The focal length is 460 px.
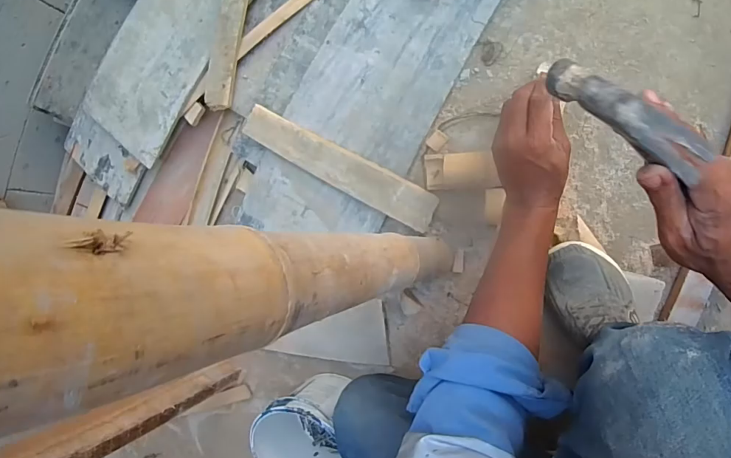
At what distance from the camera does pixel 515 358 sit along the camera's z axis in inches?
14.50

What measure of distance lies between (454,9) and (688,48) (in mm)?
450

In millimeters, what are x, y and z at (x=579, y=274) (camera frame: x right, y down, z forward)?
(284, 68, 561)

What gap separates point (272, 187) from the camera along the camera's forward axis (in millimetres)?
788

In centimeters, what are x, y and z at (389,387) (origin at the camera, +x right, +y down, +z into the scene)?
(2.1, 20.8, 57.7)

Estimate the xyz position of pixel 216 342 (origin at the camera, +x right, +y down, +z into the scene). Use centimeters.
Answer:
(-6.1, 4.6, 17.1)

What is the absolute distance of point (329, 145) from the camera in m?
0.754

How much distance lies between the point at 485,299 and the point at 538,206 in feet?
0.364

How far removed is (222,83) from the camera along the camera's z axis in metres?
0.799

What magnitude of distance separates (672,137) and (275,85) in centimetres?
71.7

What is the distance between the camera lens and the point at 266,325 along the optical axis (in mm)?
209

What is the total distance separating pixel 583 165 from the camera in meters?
0.693

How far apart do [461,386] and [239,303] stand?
0.242m

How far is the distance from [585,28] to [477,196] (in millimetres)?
369

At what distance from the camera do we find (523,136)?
417mm

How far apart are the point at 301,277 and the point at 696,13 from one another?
86.3cm

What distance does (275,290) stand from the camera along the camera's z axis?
0.215 metres

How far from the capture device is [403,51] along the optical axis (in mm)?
739
